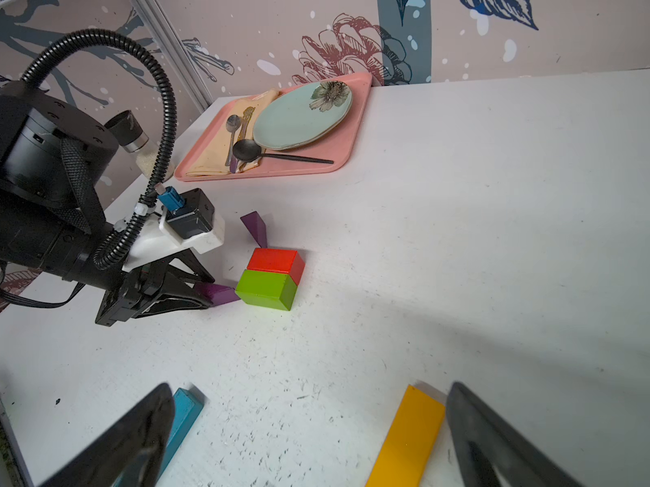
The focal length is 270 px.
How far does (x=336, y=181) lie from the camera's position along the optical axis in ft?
1.33

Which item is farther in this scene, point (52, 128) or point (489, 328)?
point (489, 328)

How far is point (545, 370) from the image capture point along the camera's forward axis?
21.7cm

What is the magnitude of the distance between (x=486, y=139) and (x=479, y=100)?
0.09 metres

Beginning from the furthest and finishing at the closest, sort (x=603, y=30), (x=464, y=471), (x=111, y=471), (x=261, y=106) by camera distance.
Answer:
(x=261, y=106) > (x=603, y=30) > (x=464, y=471) > (x=111, y=471)

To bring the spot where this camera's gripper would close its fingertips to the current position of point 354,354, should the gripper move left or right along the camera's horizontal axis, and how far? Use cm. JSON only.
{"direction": "right", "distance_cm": 3.2}

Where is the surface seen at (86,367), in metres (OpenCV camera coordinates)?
(-0.316, 0.153, 0.345)

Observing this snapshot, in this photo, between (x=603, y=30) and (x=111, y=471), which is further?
(x=603, y=30)

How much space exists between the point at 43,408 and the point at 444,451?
0.46 m

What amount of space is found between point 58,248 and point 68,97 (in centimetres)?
56.2

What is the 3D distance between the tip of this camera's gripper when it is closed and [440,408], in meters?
0.16

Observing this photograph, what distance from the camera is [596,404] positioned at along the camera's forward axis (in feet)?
0.66

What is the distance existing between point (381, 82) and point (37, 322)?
2.402 feet

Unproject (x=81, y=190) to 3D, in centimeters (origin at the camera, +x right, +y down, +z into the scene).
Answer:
(-18.4, -3.8, 19.5)

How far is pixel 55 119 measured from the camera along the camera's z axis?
0.18 metres

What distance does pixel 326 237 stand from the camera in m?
0.35

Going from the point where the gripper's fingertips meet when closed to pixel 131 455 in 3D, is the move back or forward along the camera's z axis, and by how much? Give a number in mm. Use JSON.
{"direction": "back", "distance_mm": 24}

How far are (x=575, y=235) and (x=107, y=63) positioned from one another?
2.915ft

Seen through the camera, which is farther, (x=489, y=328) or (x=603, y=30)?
(x=603, y=30)

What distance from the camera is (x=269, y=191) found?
1.448 feet

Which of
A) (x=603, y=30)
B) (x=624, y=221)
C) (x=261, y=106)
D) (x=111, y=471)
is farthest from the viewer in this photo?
(x=261, y=106)

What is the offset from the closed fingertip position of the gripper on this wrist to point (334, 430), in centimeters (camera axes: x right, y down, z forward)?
(1.2, 9.7, 13.6)

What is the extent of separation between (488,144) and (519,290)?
7.70 inches

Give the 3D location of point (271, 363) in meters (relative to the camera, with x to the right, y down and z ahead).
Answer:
(-0.055, 0.114, 0.278)

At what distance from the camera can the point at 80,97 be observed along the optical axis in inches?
22.40

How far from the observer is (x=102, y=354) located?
0.35 meters

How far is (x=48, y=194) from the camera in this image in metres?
0.19
